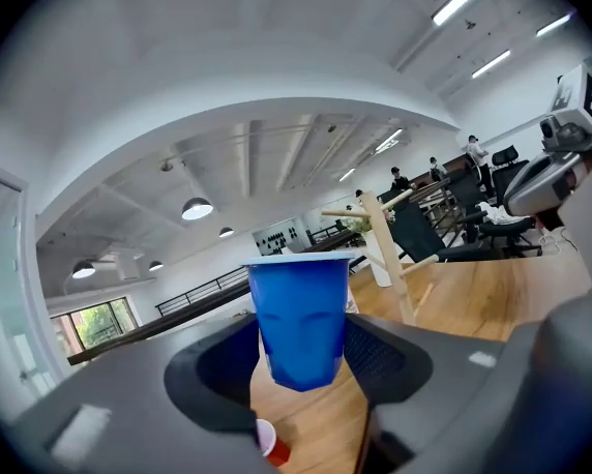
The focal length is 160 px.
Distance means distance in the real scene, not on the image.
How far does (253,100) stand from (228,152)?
9.198ft

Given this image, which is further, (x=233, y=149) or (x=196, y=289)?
(x=196, y=289)

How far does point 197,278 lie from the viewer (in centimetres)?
502.9

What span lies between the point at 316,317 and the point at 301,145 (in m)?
4.507

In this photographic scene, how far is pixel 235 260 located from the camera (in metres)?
5.698

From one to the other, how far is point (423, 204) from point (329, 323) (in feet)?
11.054

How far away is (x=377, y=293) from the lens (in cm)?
53.2

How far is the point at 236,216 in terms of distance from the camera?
569.3 centimetres

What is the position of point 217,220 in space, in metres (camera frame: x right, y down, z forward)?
(-2.887, -0.602, 5.437)

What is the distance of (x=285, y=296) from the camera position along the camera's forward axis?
0.071 m

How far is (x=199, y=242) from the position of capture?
511.9cm

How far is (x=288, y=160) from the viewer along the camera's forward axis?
451.4 cm

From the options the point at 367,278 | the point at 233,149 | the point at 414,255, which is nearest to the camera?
the point at 367,278

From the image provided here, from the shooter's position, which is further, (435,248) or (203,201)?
(203,201)

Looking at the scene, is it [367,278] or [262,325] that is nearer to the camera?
[262,325]

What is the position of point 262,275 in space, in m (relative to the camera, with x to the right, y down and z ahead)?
(-0.017, 0.019, 0.076)

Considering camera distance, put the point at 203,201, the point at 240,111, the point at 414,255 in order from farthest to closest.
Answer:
1. the point at 203,201
2. the point at 240,111
3. the point at 414,255

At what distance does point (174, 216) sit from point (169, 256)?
1.568 m

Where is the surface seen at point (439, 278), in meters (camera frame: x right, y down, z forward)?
(0.482, 0.139, 0.402)

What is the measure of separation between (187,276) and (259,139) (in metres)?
5.066

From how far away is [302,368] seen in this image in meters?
0.071

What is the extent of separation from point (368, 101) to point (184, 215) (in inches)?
111.51

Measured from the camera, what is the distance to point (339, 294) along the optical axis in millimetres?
79
